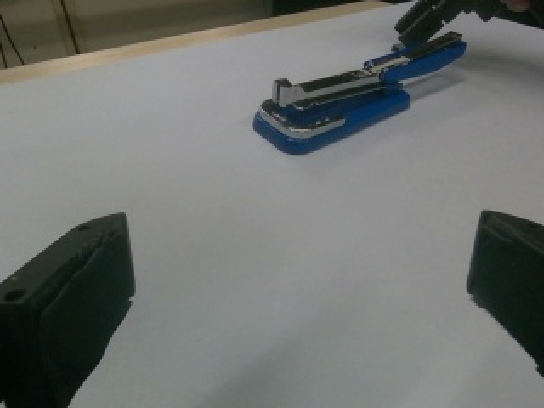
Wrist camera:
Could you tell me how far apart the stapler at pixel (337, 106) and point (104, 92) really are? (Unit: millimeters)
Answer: 198 millimeters.
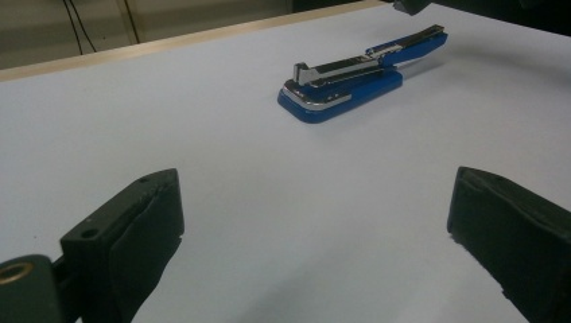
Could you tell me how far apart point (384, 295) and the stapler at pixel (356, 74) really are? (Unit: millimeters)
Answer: 199 millimeters.
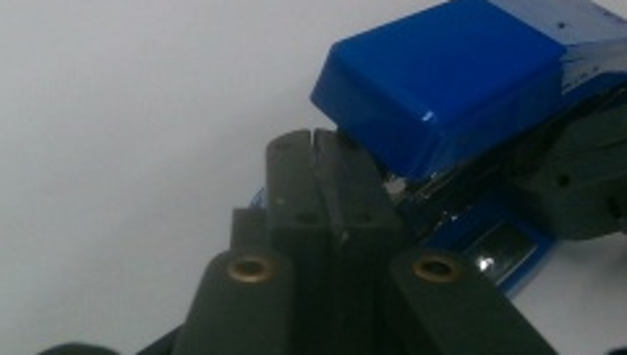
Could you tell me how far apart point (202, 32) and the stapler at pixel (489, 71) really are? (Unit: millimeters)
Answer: 126 millimeters.
